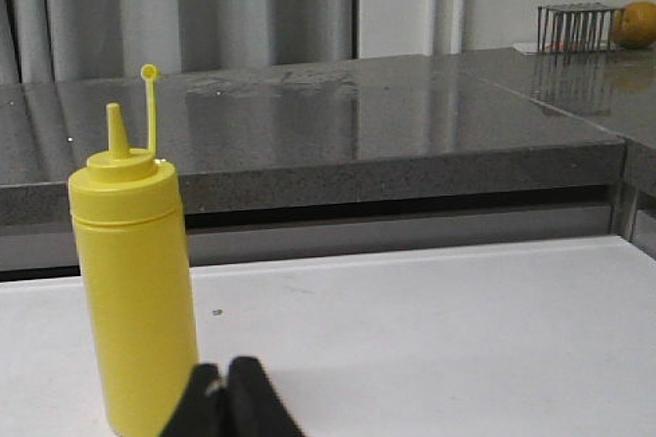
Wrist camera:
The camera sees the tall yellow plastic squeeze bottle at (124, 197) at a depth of 33 cm.
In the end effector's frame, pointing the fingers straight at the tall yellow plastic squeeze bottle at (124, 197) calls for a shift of 5 cm left and 3 cm down.
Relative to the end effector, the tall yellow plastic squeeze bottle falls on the left.
